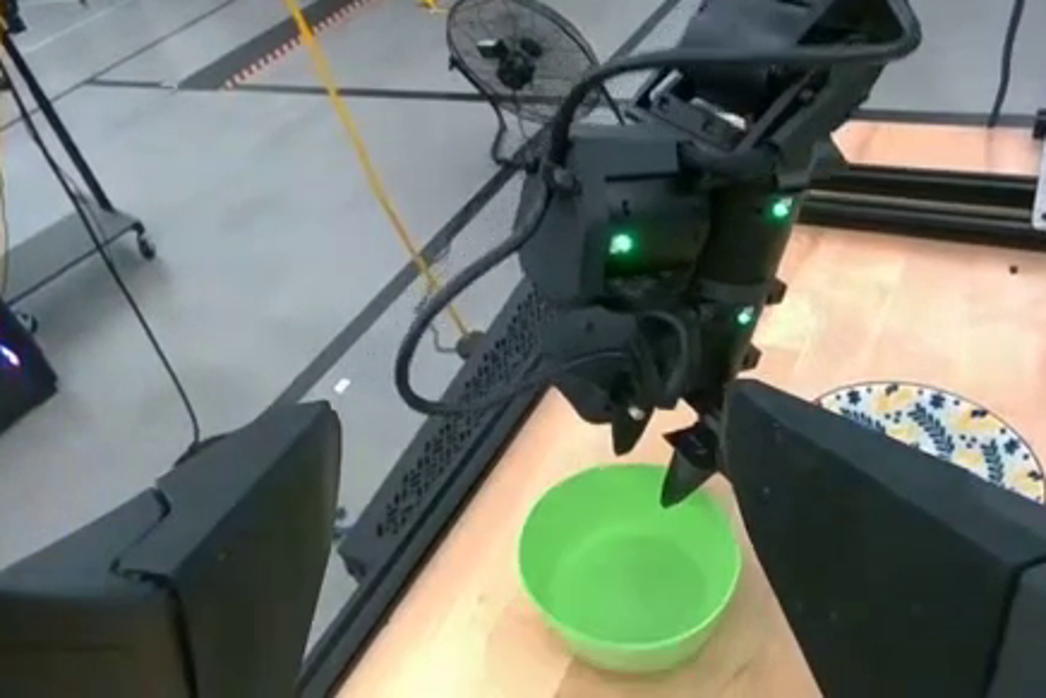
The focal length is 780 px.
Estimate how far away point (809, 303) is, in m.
0.604
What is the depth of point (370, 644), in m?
0.471
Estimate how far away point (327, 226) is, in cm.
268.2
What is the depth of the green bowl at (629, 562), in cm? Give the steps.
Real size ≈ 11.5 cm
Opposite edges: (533, 512), (715, 619)
Size in the image = sqrt((715 - 533)^2 + (619 - 512)^2) = 211 px
Depth = focal length * real size / size in the image = 780 * 11.5 / 211 = 42.5 cm
